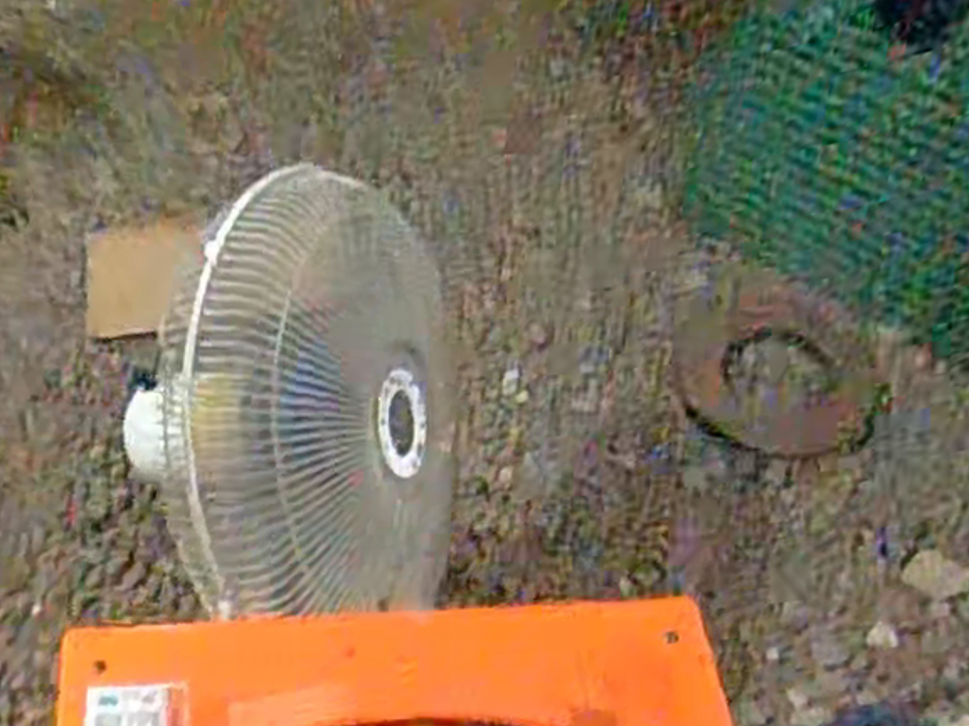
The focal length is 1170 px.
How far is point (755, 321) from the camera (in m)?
1.523
